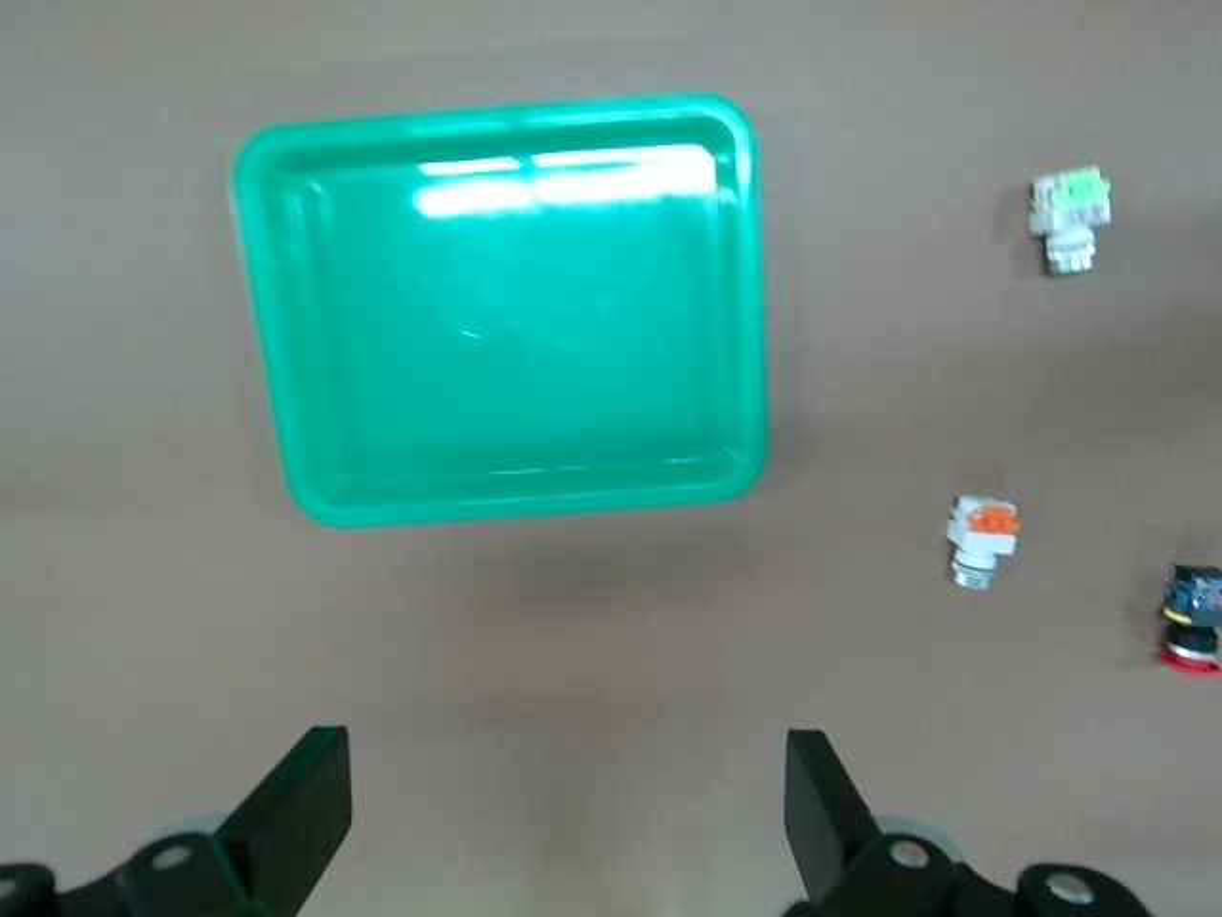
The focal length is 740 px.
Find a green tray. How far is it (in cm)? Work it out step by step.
Position in the image: (749, 289)
Edge pixels: (259, 331), (762, 294)
Size in the image = sqrt((762 - 259)^2 + (331 - 294)^2) = 504 px
Real size: about 33.3 cm
Distance from the camera = focal length * real size / size in the image = 740 * 33.3 / 504 = 48.9 cm
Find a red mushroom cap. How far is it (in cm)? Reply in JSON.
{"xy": [1192, 619], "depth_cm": 54.4}
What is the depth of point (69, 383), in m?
0.52
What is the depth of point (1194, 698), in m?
0.58
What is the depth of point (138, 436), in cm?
53.4
